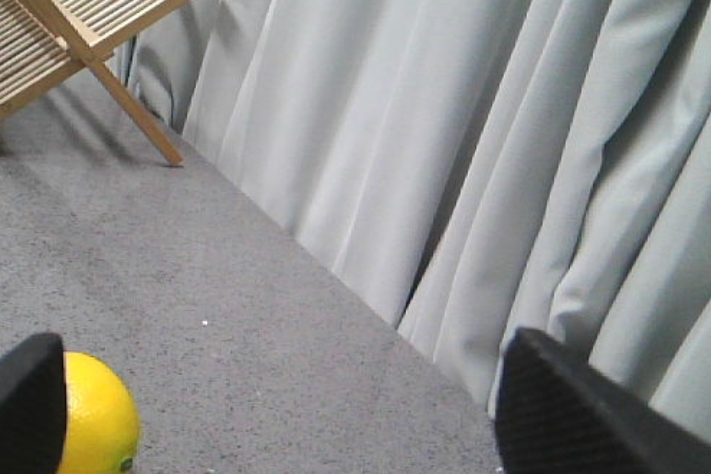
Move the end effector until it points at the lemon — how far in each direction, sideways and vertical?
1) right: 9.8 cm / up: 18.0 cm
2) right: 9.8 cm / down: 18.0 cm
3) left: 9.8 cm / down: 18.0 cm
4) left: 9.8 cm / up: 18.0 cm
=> 3
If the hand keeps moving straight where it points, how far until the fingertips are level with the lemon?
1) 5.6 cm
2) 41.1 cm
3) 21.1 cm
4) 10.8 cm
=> 3
